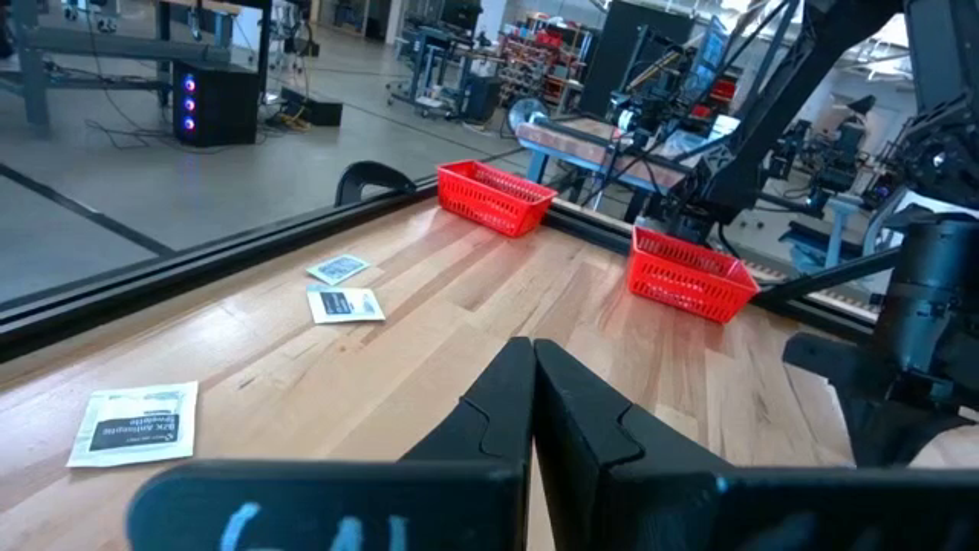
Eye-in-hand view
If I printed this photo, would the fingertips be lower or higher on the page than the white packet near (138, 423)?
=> The fingertips are higher in the photo.
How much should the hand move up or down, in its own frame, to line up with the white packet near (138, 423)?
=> 0.110 m down relative to the gripper axis.
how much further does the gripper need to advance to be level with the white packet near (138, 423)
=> About 0.128 m.
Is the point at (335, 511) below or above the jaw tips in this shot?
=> In the shot, the point at (335, 511) is below the jaw tips.
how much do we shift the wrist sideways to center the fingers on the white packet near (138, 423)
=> 0.205 m left, approximately.
